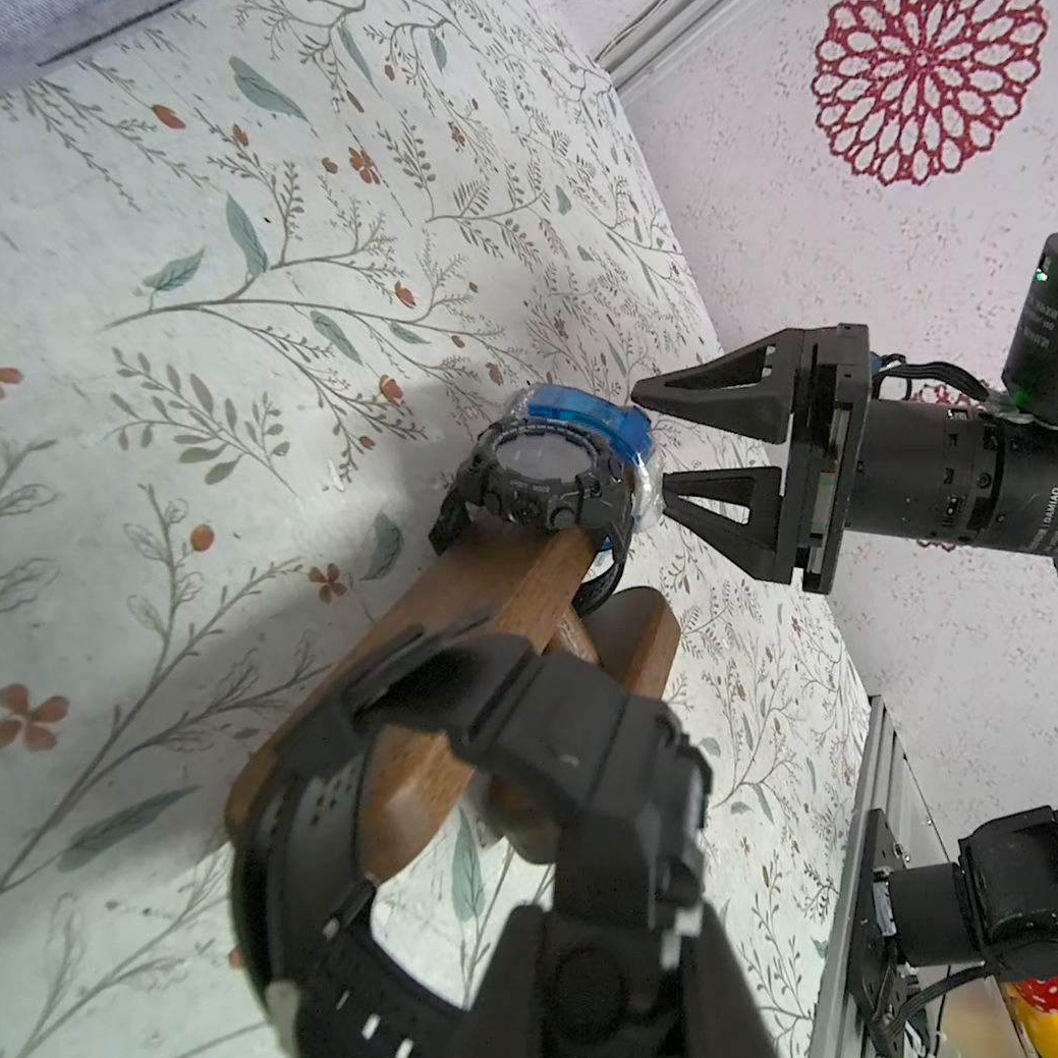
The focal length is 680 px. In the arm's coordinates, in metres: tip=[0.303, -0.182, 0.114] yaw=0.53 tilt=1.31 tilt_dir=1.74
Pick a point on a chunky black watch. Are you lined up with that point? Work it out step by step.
Chunky black watch: pixel (548, 475)
Where the gripper would land, going straight down: (226, 1004)
Offset right in the image ≈ 0.030 m
Offset up in the image ≈ 0.139 m
Image right, in the arm's axes = (cos(yaw), sin(yaw)) = (cos(0.53), sin(0.53)) = (0.863, 0.506)
Image up, in the arm's axes = (-sin(yaw), cos(yaw)) = (-0.506, 0.863)
Move = offset right × image right + offset up × image up = 0.030 × (0.863, 0.506) + 0.139 × (-0.506, 0.863) = (-0.044, 0.135) m
Goal = tip + move = (0.303, -0.182) + (-0.044, 0.135) = (0.259, -0.047) m
Distance to move = √((-0.044)² + 0.135²) = 0.142 m
Lined up (within 0.02 m)? 0.142 ≥ 0.02, so no
